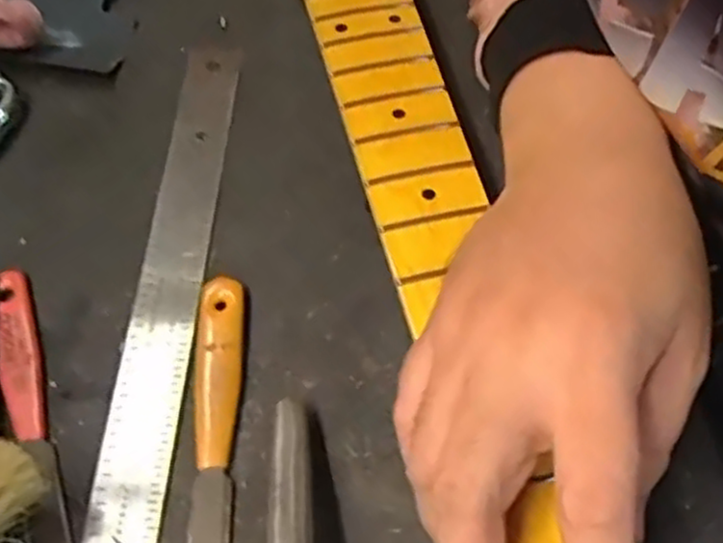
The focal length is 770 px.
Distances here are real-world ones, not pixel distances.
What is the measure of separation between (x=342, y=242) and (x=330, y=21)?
11.3 centimetres

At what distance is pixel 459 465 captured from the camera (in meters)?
0.22

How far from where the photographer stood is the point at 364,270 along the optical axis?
345mm

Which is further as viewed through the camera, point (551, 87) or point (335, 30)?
point (335, 30)

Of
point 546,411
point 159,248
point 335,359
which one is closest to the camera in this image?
point 546,411

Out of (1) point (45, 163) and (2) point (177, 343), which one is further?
(1) point (45, 163)

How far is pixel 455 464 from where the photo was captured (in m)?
0.22

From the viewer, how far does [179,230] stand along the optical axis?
367mm

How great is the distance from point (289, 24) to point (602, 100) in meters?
0.22

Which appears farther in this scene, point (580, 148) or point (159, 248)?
point (159, 248)

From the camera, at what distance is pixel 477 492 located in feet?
0.70

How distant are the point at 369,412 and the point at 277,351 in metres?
0.05

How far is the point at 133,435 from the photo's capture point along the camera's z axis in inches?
12.11

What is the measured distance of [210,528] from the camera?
0.28 m

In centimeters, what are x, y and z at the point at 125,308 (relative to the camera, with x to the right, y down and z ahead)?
(-10.3, 1.8, 34.4)

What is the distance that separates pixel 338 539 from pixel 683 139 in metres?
0.20

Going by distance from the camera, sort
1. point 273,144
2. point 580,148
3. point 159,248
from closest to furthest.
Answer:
1. point 580,148
2. point 159,248
3. point 273,144

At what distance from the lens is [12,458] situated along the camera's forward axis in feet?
0.86

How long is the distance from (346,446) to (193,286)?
10.4 centimetres

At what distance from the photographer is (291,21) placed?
1.491ft

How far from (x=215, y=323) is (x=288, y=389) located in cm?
4.3

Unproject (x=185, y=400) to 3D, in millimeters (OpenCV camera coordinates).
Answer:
(-72, 54, 315)

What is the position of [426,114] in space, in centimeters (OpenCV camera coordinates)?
(3.0, -6.9, 35.3)
